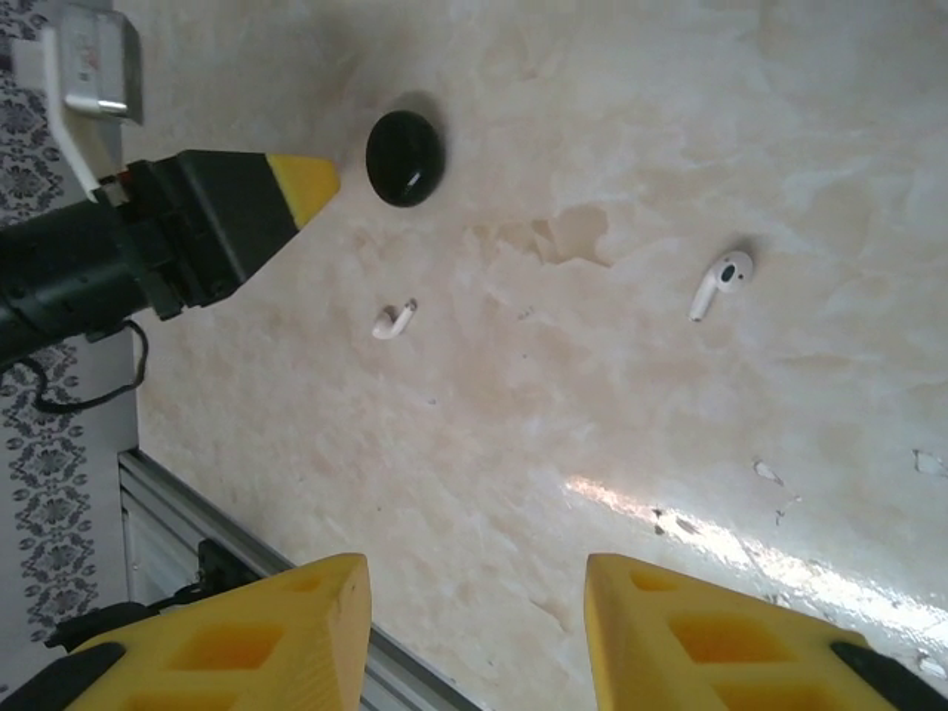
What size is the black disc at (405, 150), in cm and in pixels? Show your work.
True size ≈ 4.8 cm
Edge pixels: (405, 111), (405, 206)
Size in the image = 206 - 111 = 95 px
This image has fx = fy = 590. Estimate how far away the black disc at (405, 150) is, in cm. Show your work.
Depth = focal length × true size / size in the image = 590 × 4.8 / 95 = 29.8 cm
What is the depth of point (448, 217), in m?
0.31
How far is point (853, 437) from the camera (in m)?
0.21
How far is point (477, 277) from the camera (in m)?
0.30
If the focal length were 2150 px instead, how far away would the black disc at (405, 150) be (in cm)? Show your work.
Depth = focal length × true size / size in the image = 2150 × 4.8 / 95 = 108.6 cm
